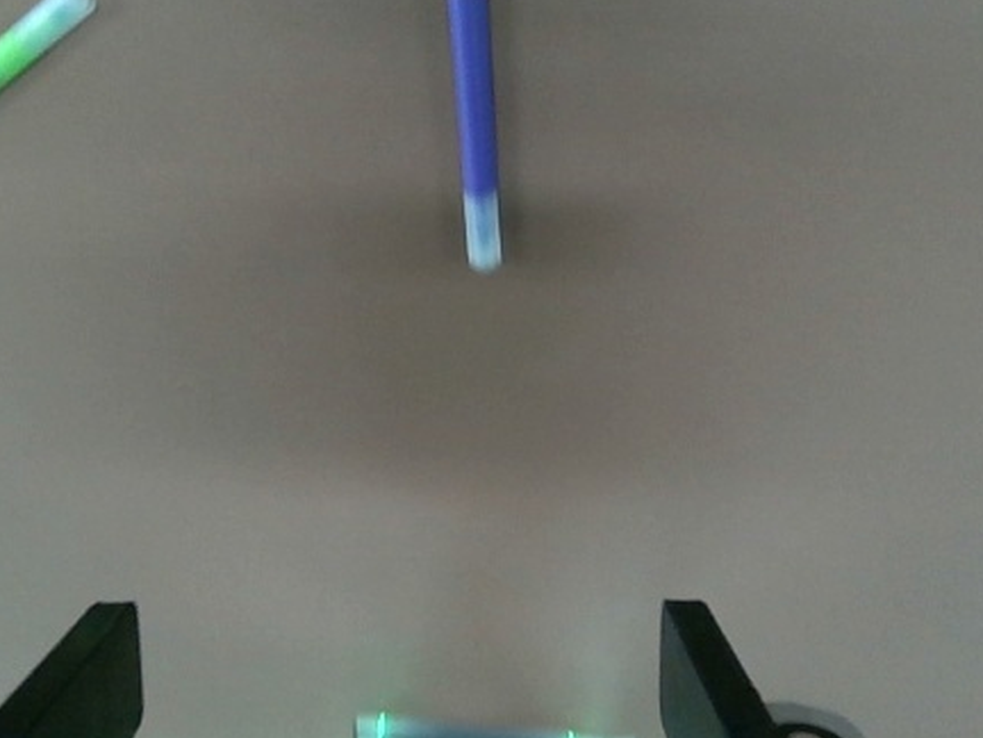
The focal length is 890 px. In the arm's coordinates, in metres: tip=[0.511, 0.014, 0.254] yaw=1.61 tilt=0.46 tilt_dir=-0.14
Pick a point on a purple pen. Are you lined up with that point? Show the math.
Purple pen: at (467, 5)
Spot straight below the gripper: (480, 128)
Gap right in the picture ≈ -0.005 m
Gap up in the picture ≈ 0.053 m
Picture right, in the arm's axes = (cos(yaw), sin(yaw)) = (cos(1.61), sin(1.61)) = (-0.039, 0.999)
Picture up, in the arm's axes = (-sin(yaw), cos(yaw)) = (-0.999, -0.039)
Move = gap right * picture right + gap up * picture up = -0.005 * (-0.039, 0.999) + 0.053 * (-0.999, -0.039) = (-0.053, -0.007) m
New position = tip + move = (0.511, 0.014) + (-0.053, -0.007) = (0.458, 0.007) m
Distance to move = sqrt((-0.053)^2 + (-0.007)^2) = 0.053 m
Lined up (within 0.02 m)? 0.053 >= 0.02, so no
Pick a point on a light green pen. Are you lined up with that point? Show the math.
Light green pen: at (69, 3)
Spot straight below the gripper: (480, 128)
Gap right in the picture ≈ -0.175 m
Gap up in the picture ≈ 0.054 m
Picture right, in the arm's axes = (cos(yaw), sin(yaw)) = (cos(1.61), sin(1.61)) = (-0.039, 0.999)
Picture up, in the arm's axes = (-sin(yaw), cos(yaw)) = (-0.999, -0.039)
Move = gap right * picture right + gap up * picture up = -0.175 * (-0.039, 0.999) + 0.054 * (-0.999, -0.039) = (-0.047, -0.177) m
New position = tip + move = (0.511, 0.014) + (-0.047, -0.177) = (0.464, -0.163) m
Distance to move = sqrt((-0.047)^2 + (-0.177)^2) = 0.183 m
Lined up (within 0.02 m)? 0.183 >= 0.02, so no
